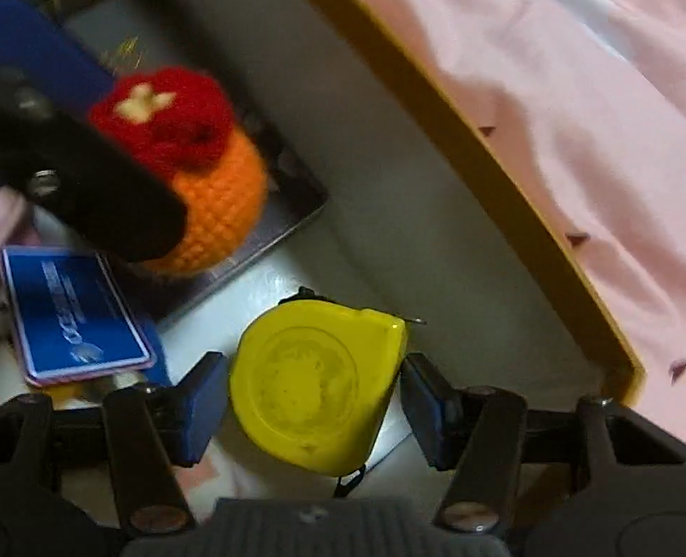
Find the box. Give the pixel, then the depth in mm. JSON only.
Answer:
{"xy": [396, 46], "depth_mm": 126}

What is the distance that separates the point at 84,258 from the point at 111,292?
0.018 m

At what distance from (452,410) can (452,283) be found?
7.5 centimetres

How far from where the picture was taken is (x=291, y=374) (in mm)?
139

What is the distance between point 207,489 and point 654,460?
0.532 feet

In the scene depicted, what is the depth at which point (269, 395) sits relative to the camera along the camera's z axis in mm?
140

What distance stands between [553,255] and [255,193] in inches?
2.95

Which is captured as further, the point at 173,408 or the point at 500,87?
the point at 500,87

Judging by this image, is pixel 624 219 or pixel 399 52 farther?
pixel 624 219

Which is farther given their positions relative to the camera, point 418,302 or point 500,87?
point 500,87

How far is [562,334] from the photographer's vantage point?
0.464ft

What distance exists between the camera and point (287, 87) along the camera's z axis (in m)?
0.179

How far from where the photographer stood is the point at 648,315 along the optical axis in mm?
254

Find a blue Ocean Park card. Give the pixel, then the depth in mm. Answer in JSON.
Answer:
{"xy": [73, 318], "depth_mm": 142}

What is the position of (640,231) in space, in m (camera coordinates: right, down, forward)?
(0.162, -0.023, 0.257)

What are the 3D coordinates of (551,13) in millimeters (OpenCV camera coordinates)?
(125, -153, 269)

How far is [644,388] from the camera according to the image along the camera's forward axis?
24.2 centimetres

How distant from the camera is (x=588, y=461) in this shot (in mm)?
71

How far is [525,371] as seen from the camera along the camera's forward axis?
0.168 meters

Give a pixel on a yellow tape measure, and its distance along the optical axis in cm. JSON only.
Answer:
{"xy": [318, 385], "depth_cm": 13.8}
